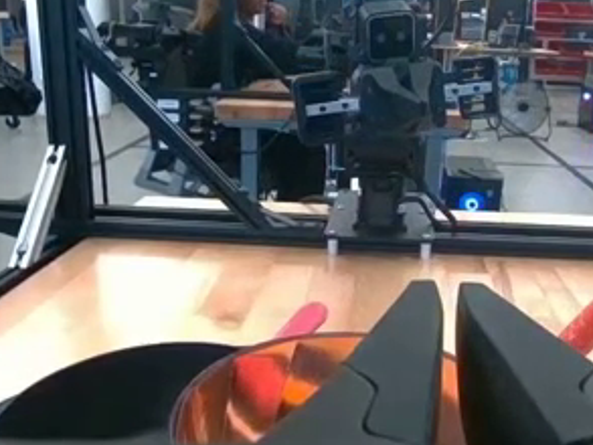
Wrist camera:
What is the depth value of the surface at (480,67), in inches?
The camera is separated from the surface at (480,67) by 24.3 in.
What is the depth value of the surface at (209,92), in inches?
The camera is separated from the surface at (209,92) by 83.5 in.
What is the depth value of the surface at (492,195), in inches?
The camera is separated from the surface at (492,195) by 107.7 in.
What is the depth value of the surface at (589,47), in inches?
The camera is separated from the surface at (589,47) by 186.7 in.
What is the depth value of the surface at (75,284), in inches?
The camera is separated from the surface at (75,284) by 27.7 in.
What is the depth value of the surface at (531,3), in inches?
The camera is separated from the surface at (531,3) by 184.3 in.
